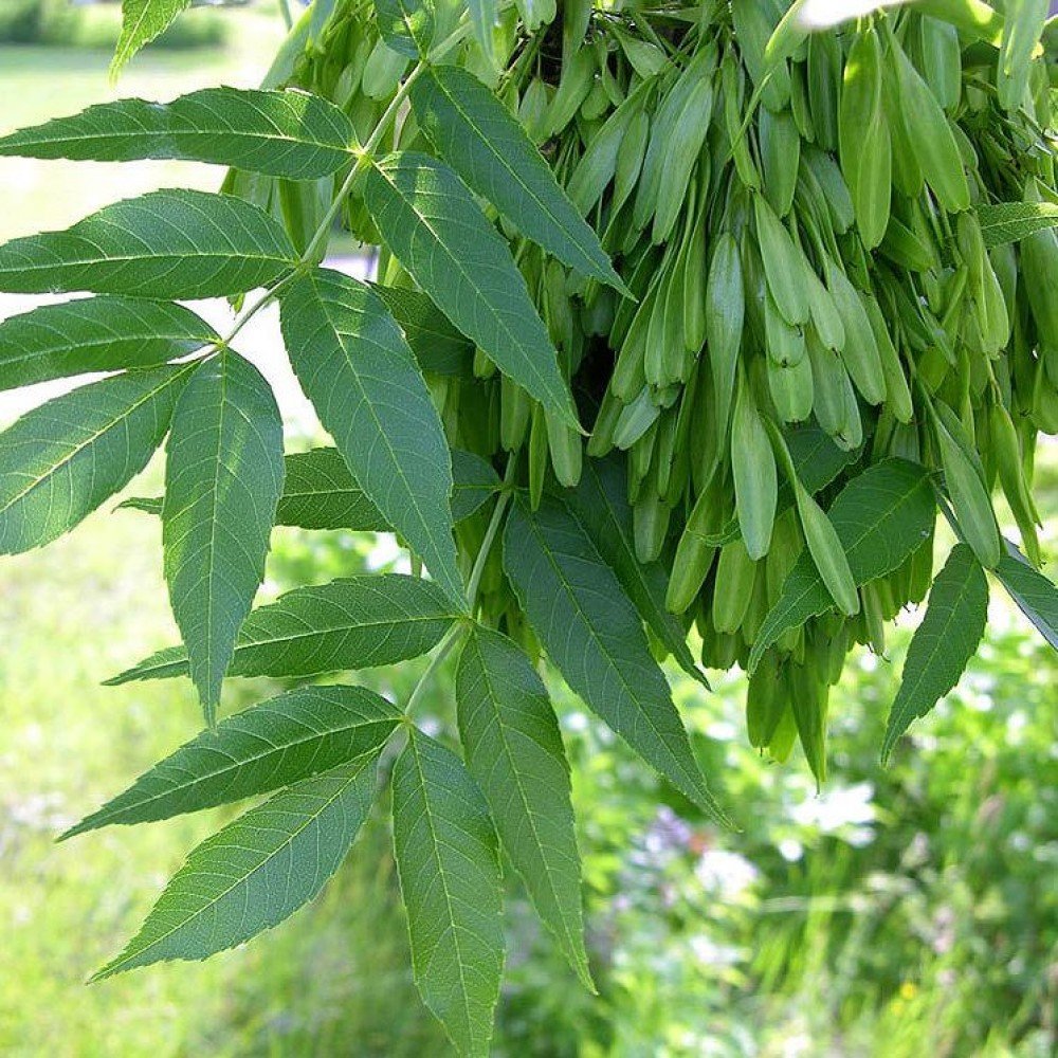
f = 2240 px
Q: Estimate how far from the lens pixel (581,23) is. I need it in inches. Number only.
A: 16.5
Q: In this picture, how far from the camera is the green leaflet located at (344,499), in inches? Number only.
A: 17.2
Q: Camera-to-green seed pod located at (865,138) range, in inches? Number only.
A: 15.7
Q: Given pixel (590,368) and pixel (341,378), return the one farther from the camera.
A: pixel (590,368)
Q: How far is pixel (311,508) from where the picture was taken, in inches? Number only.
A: 17.2
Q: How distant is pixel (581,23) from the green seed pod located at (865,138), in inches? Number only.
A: 2.3
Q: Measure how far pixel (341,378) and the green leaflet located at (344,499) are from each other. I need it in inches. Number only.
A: 2.2
